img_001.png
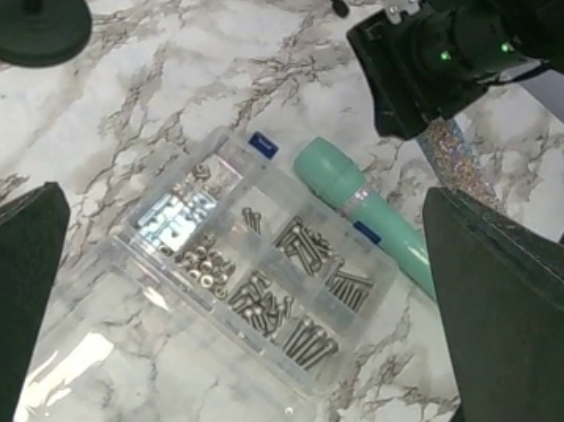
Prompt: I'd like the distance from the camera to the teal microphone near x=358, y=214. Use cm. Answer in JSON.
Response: {"result_cm": 55.0}

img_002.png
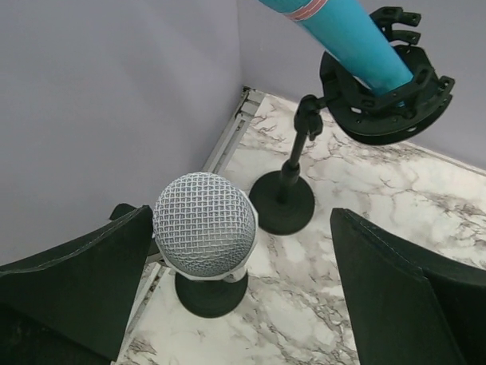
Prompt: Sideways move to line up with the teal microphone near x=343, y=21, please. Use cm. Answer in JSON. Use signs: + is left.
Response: {"left_cm": -5.7}

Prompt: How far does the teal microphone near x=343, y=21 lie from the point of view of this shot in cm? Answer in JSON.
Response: {"result_cm": 18.4}

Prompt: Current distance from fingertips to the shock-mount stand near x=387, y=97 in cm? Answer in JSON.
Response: {"result_cm": 14.4}

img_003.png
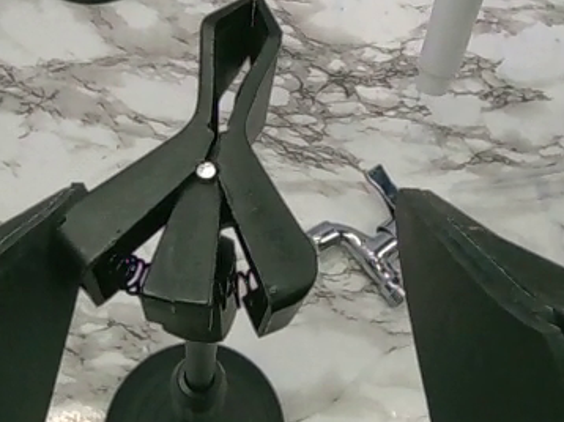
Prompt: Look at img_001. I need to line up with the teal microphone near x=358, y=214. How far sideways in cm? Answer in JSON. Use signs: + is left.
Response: {"left_cm": -8.1}

